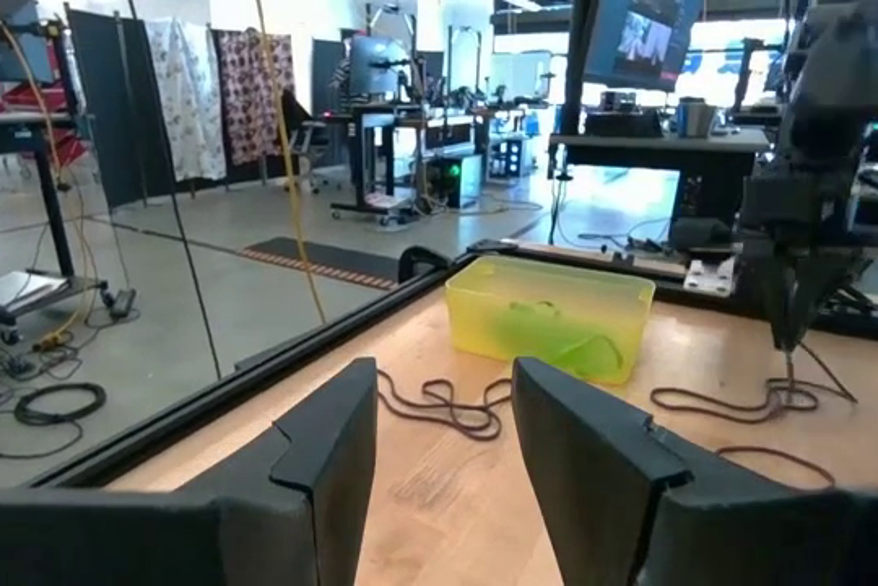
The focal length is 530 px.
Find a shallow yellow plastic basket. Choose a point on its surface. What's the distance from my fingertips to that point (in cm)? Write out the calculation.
Where the fingertips would meet: at (445, 390), depth ≈ 11.0 cm
Shallow yellow plastic basket: at (560, 314), depth ≈ 46.5 cm
Forward = object depth - fingertip depth = 46.5 - 11.0 = 35.5 cm
Right of the fingertips ≈ 13.5 cm
Down from the fingertips ≈ -0.4 cm
Total distance = √(forward² + right² + down²) = √(35.5² + 13.5² + (-0.4)²) = 38.0 cm
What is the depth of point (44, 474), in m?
0.327
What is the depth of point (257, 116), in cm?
539.1
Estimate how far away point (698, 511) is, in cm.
5.2
